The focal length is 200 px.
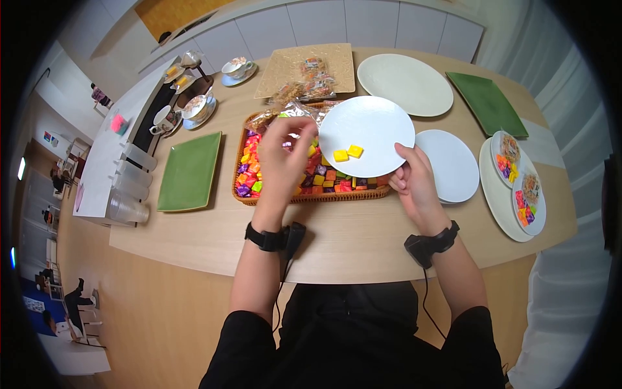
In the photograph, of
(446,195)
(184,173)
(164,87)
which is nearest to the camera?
(446,195)

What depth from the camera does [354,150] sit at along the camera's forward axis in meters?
0.333

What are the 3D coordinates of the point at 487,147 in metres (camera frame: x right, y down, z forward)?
(0.479, -0.155, 0.372)

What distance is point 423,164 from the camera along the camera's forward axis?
270mm

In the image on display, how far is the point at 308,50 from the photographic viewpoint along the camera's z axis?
22.27 inches

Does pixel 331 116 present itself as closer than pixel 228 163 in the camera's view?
Yes

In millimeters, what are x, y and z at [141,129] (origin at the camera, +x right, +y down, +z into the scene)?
(-659, -285, 508)

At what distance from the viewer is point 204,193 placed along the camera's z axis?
452mm

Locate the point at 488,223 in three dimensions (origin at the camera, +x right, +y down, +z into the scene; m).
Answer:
(0.418, 0.047, 0.335)

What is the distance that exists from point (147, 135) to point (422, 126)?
36.66 inches

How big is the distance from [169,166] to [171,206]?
0.144 meters

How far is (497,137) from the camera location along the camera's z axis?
35.6 centimetres

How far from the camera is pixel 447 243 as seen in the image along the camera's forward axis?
28.5 centimetres

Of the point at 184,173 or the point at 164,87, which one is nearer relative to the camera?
the point at 184,173

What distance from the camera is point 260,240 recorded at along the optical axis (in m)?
0.323

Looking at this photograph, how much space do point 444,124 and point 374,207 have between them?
0.331 metres

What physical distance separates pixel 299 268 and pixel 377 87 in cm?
52.1

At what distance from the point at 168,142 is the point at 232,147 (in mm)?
349

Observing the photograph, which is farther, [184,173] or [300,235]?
[184,173]

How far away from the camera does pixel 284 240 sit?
0.349 metres

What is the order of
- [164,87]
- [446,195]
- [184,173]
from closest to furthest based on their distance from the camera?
[446,195], [184,173], [164,87]

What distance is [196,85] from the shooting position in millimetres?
623

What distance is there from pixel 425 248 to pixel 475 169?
0.737 ft
